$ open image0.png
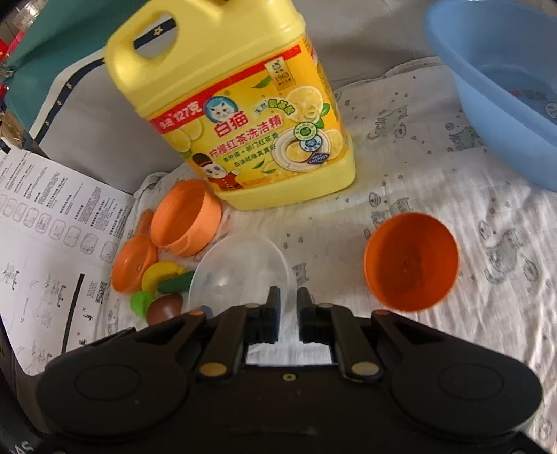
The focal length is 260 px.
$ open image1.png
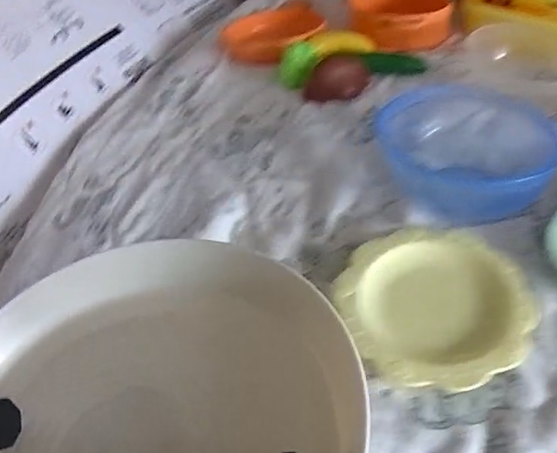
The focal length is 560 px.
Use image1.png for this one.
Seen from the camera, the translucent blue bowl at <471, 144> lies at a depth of 35.3 centimeters.
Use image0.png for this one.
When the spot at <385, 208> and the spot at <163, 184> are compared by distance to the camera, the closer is the spot at <385, 208>.
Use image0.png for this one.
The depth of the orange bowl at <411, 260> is 17.7 centimeters.
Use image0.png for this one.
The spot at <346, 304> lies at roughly 19.2 centimeters from the camera.
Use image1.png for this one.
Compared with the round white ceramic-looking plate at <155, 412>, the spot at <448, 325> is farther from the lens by 7.5 centimeters.
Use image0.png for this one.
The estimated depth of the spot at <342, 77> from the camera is 27.5 centimeters.
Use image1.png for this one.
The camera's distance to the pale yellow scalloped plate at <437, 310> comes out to 26.3 centimeters.
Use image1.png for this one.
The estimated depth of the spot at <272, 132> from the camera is 40.4 centimeters.
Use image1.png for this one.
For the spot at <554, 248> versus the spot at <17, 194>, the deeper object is the spot at <17, 194>.
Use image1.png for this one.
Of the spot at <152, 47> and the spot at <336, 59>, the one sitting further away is the spot at <152, 47>.
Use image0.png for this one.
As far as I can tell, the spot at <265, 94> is 15.8 centimeters from the camera.
